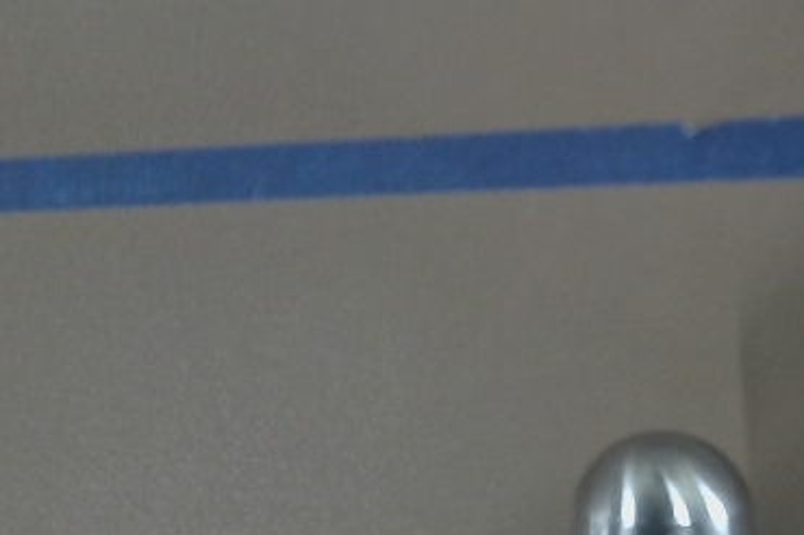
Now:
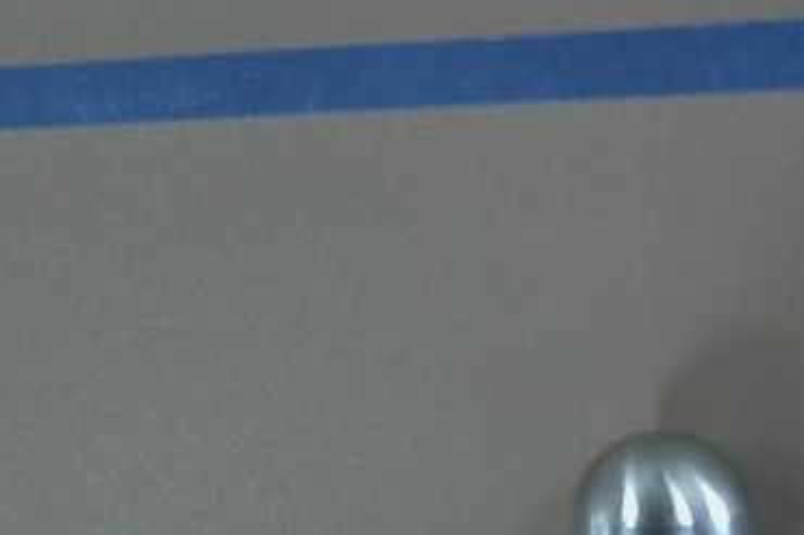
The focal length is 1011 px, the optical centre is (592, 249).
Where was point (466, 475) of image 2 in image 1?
[398, 514]
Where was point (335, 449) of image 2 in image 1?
[285, 490]
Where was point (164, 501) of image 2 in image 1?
[140, 534]
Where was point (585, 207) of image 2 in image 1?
[494, 283]
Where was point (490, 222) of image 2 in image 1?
[413, 296]
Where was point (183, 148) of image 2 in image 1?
[149, 230]
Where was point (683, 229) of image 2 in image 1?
[579, 303]
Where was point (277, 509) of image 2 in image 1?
out of view
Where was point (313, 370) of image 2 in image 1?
[265, 422]
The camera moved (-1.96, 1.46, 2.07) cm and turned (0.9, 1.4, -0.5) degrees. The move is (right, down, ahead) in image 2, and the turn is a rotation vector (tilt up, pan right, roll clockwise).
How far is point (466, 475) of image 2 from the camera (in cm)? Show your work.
Match in image 1: (398, 514)
Lens distortion: small
Without the rotation = (398, 514) rotated by (-0.9, -1.4, 0.5) degrees = (369, 531)
Parallax in x = 369 - 466 = -97 px
Pixels from centre = 369 - 592 = -223 px
Depth = (focal length * move right - pixels from centre * move ahead) / parallax = (1011 * (-1.96) - (-223) * 2.07) / (-97) = (-1981.56 - (-461.61)) / (-97) = -1519.95 / (-97) = 15.7 cm
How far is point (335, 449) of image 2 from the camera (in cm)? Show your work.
Match in image 1: (285, 490)
Lens distortion: small
Without the rotation = (285, 490) rotated by (-0.9, -1.4, 0.5) degrees = (254, 506)
Parallax in x = 254 - 335 = -81 px
Pixels from centre = 254 - 592 = -338 px
Depth = (focal length * move right - pixels from centre * move ahead) / parallax = (1011 * (-1.96) - (-338) * 2.07) / (-81) = (-1981.56 - (-699.66)) / (-81) = -1281.9 / (-81) = 15.8 cm
